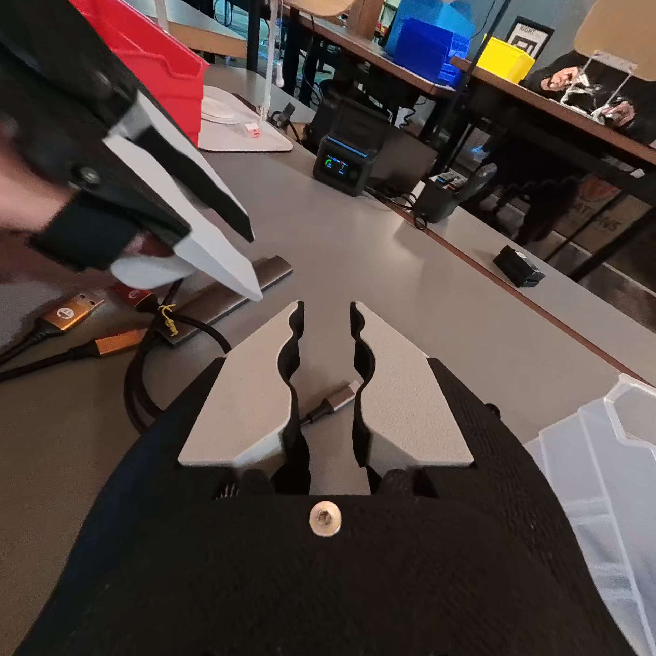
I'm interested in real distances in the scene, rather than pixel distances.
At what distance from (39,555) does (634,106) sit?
234.3 centimetres

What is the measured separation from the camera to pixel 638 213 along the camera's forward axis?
265.3cm

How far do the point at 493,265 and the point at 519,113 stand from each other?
4.361 ft

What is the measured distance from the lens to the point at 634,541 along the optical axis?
0.314ft

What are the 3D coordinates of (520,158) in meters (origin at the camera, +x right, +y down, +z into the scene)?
(0.918, -0.809, 1.309)

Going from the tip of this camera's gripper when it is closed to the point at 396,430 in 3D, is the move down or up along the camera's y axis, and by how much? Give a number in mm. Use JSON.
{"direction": "down", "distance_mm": 40}

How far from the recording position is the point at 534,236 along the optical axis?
1.895 meters

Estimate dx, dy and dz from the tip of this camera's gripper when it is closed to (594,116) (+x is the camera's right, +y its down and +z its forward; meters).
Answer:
(1.043, -0.814, 0.925)

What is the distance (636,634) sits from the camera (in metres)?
0.087

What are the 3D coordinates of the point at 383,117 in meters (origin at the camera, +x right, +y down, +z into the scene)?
(0.073, -0.276, 0.362)

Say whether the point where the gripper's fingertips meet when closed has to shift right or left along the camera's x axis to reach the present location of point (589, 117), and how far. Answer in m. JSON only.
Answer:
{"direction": "right", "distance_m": 1.037}

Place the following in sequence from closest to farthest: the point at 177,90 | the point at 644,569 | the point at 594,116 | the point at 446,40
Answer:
the point at 644,569 → the point at 177,90 → the point at 594,116 → the point at 446,40

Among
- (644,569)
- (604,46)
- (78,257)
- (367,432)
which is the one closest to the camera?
(367,432)

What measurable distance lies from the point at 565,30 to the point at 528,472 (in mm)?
4018

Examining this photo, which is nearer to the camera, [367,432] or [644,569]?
[367,432]

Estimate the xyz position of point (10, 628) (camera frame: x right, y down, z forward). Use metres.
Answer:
(-0.111, 0.105, 0.096)

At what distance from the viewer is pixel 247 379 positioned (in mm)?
86

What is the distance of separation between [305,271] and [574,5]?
12.834ft

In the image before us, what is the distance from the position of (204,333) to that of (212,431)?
0.134m

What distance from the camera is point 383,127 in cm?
37.2

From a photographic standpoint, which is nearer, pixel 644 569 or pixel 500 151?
pixel 644 569

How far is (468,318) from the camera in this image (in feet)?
0.975

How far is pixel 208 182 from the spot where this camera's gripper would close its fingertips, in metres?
0.111

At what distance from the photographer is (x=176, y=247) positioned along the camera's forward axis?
0.126m

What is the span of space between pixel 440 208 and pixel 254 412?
0.422 metres

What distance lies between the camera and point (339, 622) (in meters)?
0.039

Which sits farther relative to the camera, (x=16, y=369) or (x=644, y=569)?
(x=16, y=369)
